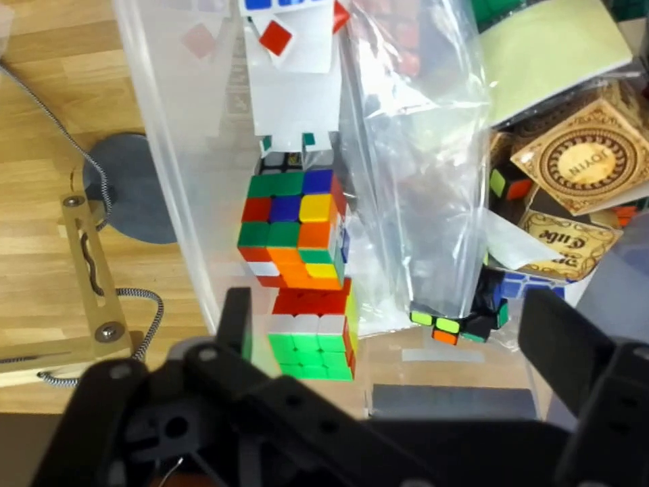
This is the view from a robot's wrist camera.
Q1. Out of the spot at (x=344, y=431) and the green-faced cube at pixel (x=309, y=331), which is closer in?
A1. The spot at (x=344, y=431)

Q2. What distance separates the mixed-up cube at pixel (x=292, y=223) from the camera?
A2. 28.9 cm

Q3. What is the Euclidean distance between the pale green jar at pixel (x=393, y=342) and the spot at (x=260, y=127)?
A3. I can't answer that: there isn't a pale green jar in the photo.

